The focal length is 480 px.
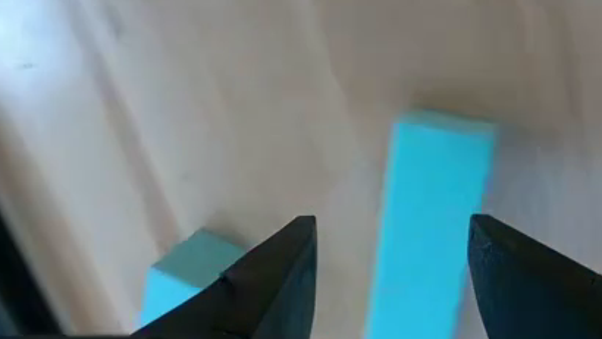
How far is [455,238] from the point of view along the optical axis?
0.431 feet

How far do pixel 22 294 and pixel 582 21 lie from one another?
263mm

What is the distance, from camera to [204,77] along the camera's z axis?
6.79 inches

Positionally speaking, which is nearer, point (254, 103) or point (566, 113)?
point (566, 113)

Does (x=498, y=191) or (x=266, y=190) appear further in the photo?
(x=266, y=190)

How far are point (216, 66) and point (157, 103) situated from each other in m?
0.03

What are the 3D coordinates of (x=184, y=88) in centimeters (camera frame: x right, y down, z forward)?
(-4.2, -2.9, 17.7)

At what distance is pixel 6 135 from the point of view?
8.77 inches

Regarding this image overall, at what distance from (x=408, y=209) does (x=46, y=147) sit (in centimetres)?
16.2

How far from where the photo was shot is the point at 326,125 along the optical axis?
16.0 centimetres

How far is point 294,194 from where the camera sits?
0.570 feet

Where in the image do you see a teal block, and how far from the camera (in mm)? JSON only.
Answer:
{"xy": [429, 241], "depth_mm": 135}

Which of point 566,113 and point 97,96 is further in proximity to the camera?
point 97,96

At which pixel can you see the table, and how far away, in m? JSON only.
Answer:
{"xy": [588, 63], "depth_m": 0.122}

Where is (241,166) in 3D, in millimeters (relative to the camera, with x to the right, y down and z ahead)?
(-21, -1, 179)

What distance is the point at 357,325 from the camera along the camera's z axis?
0.599 ft

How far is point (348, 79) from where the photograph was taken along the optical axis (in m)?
0.15

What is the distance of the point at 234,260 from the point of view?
0.601ft

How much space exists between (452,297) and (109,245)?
15.3cm
